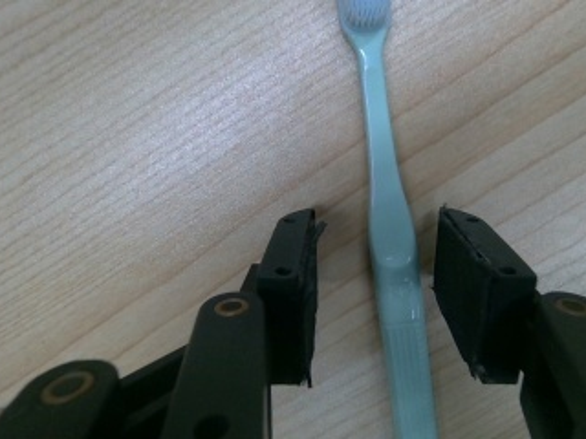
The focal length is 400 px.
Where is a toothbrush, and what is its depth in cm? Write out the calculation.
Position in the image: (392, 247)
Edge pixels: (368, 221), (411, 216)
Span in the image = √((411 - 368)² + (221 - 216)²) = 43 px
Actual span ≈ 1.2 cm
Distance from the camera = focal length × actual span / span in the image = 400 × 1.2 / 43 = 11.2 cm
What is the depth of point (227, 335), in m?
0.062
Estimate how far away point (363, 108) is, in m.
0.102
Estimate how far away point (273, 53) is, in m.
0.101
